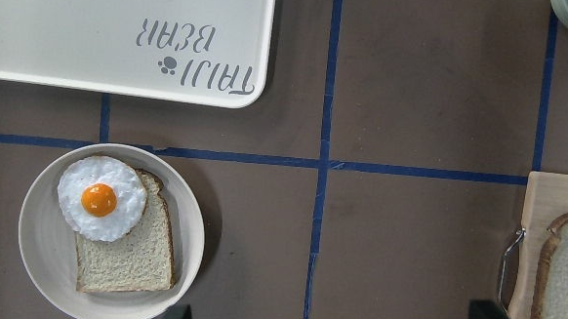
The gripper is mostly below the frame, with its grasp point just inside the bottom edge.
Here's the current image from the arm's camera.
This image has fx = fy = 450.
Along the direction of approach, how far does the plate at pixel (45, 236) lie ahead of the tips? Ignoring sideways offset, the plate at pixel (45, 236) is ahead of the fingertips along the gripper's pointing direction by 33.4 centimeters.
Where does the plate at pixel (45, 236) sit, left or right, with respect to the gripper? In the photo, the plate at pixel (45, 236) is found to the left of the gripper.
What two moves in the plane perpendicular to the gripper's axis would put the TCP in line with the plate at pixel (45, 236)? Aligning the claw with the plate at pixel (45, 236) in the tool frame takes 28.8 centimeters left and 6.9 centimeters down.
